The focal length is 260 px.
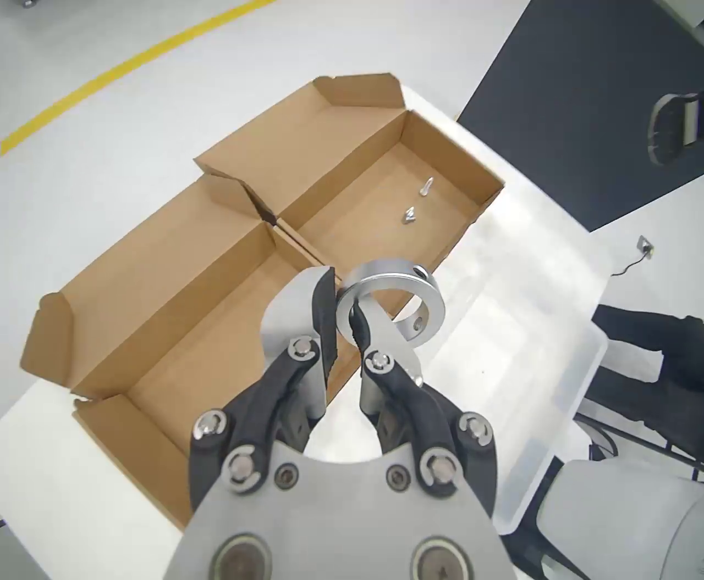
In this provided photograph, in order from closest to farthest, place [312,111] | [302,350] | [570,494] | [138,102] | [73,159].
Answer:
[302,350] → [570,494] → [312,111] → [73,159] → [138,102]

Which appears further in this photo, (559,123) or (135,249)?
(559,123)

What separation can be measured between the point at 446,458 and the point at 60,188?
67.70 inches

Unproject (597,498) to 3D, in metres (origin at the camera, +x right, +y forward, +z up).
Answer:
(0.375, 0.343, -0.303)

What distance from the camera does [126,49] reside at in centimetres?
132.2

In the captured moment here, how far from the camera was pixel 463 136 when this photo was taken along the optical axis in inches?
21.02

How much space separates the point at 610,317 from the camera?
40.68 inches

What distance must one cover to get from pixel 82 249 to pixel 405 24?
2375 mm

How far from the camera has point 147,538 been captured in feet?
1.003

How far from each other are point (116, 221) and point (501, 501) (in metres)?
1.540

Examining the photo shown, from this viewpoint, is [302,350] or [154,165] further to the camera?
[154,165]

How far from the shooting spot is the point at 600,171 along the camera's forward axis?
866 mm

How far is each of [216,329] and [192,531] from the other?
362 millimetres

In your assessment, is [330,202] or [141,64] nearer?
[330,202]

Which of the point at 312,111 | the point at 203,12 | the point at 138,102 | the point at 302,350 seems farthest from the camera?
the point at 203,12

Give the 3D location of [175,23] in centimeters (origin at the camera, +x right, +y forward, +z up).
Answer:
(-100.5, 142.0, 162.4)

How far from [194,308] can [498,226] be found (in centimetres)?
53.5

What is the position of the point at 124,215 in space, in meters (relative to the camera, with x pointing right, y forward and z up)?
(-0.953, 1.098, 0.339)

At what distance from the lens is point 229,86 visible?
1.351 meters

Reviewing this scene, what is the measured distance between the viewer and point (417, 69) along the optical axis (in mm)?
1606

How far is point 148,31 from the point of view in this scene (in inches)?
54.26

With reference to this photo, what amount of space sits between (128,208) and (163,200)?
14.7 centimetres

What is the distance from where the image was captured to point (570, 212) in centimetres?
105.5
